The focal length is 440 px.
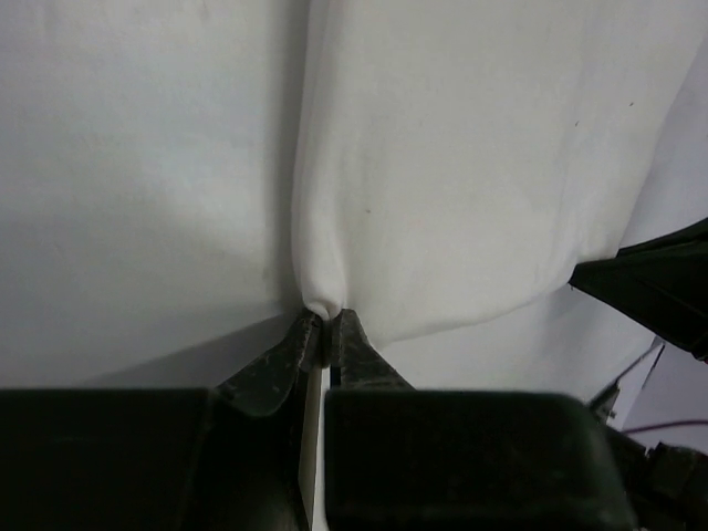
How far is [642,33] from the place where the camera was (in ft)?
0.771

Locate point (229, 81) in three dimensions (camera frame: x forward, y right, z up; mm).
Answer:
(102, -27, 44)

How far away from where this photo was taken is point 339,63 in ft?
0.410

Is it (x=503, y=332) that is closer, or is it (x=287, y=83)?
(x=287, y=83)

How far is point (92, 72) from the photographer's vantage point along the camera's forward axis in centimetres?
8.4

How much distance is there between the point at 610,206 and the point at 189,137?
0.292 meters

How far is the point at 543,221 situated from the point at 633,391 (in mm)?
583

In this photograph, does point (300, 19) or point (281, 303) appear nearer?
point (300, 19)

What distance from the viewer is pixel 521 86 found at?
0.186 metres

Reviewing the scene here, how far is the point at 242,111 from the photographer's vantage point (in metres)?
0.107

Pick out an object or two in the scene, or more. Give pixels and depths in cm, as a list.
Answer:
- pinched cloth (365,210): 15.3 cm

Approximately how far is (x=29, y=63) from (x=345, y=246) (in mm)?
98

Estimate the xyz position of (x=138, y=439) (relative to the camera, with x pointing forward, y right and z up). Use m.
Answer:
(0.032, -0.015, -0.013)

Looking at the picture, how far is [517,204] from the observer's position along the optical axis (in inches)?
8.63

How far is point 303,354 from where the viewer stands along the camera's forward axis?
100 millimetres

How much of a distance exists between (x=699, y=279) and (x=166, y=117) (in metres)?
0.294

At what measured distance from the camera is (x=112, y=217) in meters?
0.097

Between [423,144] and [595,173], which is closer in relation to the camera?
[423,144]
